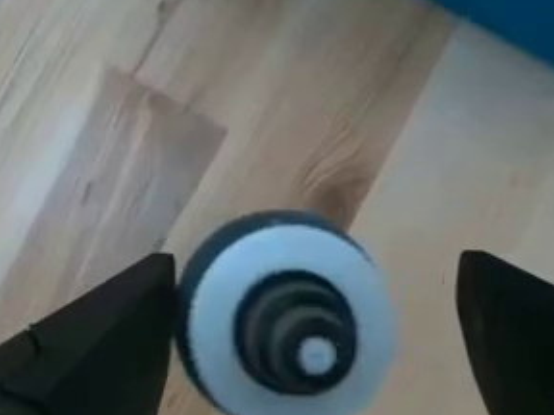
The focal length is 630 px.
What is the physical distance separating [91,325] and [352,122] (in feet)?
0.404

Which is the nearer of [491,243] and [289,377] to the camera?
[289,377]

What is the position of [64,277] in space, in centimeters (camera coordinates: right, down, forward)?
(-6.0, 2.0, 17.5)

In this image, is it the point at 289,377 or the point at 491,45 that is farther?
the point at 491,45

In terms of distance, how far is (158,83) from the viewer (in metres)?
0.182

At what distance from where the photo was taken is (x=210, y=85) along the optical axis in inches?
7.19

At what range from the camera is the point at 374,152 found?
0.604ft

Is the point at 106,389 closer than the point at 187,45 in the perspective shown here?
Yes

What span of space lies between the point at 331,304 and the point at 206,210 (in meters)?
0.092

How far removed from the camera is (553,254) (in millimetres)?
185

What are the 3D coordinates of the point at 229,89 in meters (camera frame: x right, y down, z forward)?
(-0.014, -0.035, 0.183)

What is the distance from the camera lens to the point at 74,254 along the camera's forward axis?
176mm

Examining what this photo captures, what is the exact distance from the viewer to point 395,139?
185 millimetres

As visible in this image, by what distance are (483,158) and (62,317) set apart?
14.2cm

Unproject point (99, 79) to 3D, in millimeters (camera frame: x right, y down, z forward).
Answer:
(-52, -38, 180)

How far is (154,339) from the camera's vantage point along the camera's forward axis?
3.69 inches

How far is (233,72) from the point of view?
0.602 ft

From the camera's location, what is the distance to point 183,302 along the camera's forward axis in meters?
0.100

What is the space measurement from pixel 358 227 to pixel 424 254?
20mm
